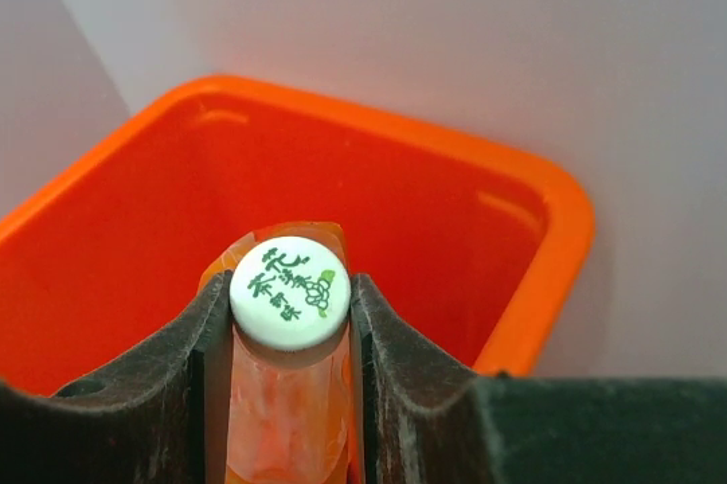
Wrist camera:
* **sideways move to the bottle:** Left 0.3cm
